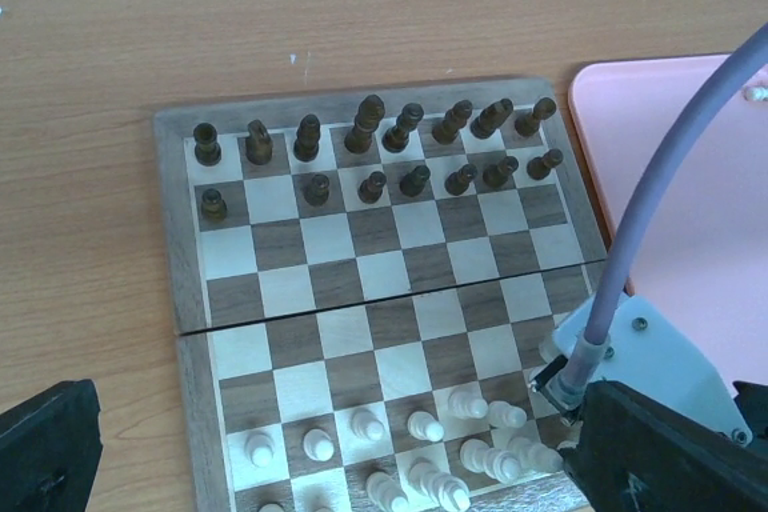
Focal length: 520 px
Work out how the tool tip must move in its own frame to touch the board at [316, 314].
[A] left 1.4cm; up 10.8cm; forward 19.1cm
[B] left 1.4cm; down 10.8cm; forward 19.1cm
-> B
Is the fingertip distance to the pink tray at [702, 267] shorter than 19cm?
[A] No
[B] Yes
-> A
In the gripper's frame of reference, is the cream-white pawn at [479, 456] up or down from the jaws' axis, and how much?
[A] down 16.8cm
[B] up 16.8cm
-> A
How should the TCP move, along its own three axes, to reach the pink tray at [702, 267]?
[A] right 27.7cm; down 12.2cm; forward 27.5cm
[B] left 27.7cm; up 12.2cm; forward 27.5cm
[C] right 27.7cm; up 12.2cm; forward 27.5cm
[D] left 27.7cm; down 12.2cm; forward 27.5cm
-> A
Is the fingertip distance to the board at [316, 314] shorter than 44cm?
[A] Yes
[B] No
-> A
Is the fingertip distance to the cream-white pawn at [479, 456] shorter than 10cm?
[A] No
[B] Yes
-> A
